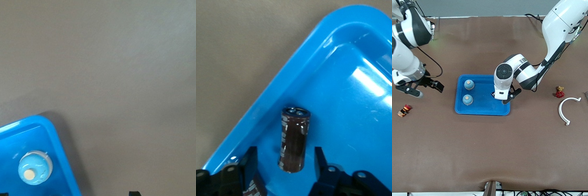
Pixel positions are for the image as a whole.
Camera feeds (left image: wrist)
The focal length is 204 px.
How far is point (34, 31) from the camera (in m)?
0.36
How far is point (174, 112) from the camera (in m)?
0.36
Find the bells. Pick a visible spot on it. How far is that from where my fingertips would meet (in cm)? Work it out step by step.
Where the fingertips would meet: pixel (69, 195), depth ~ 16.4 cm
Bells: pixel (34, 167), depth ~ 36.2 cm
Forward = object depth - fingertip depth = 36.2 - 16.4 = 19.8 cm
Right of the fingertips ~ -7.4 cm
Down from the fingertips ~ 2.2 cm
Distance = sqrt(forward**2 + right**2 + down**2) = sqrt(19.8**2 + (-7.4)**2 + 2.2**2) = 21.3 cm
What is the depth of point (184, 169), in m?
0.37
